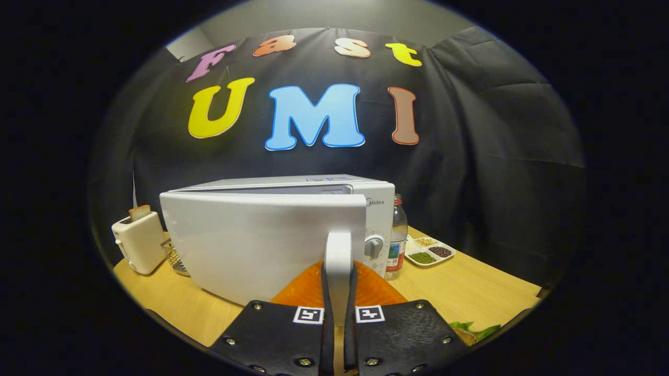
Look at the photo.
Tell me how far into the scene the microwave @ column 272, row 245 sits, measured from the camera. -> 13 centimeters
Please report the distance between the lens and the spot at column 449, row 223. -> 67 centimeters
Now determine: the spot at column 419, row 82 or the spot at column 373, row 251, which is farther from the camera? -> The spot at column 419, row 82
Need the farther of the spot at column 223, row 134 and the spot at column 431, row 91 from the camera. -> The spot at column 431, row 91
How far does the microwave @ column 272, row 245 sit from the spot at column 373, row 251? -> 18 centimeters
